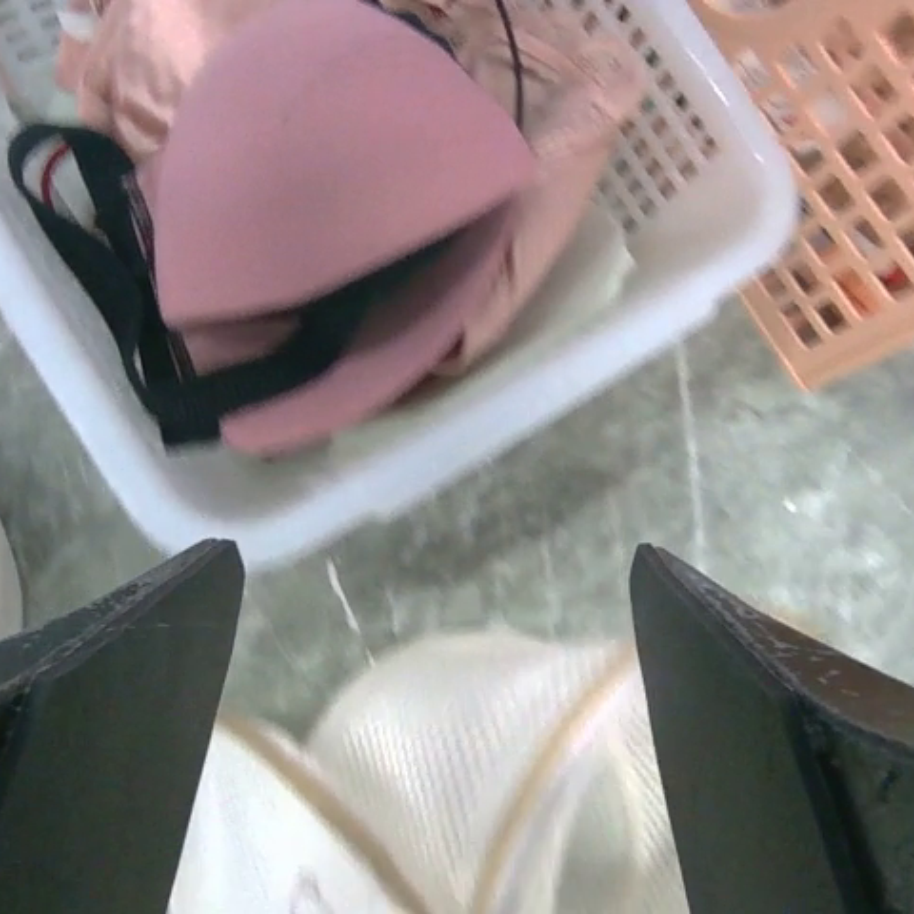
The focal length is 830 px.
Would a gripper entering from the right border of the photo reach the white basket at (x=697, y=185) sooner than one entering from the left border?
Answer: yes
To push the black strap at (x=187, y=398) off the nearer of the photo's left and right edges, which side of it do I poke, left or right?
Answer: right
If you swept your gaze across the photo from one side edge to the other, which edge, left or right, should you start from to reach the pale pink garment at (x=136, y=42) as early as possible?
Answer: left
Which side edge, left or right, would the white basket at (x=697, y=185) leave the frame through if it took the longest horizontal path out?
Answer: left
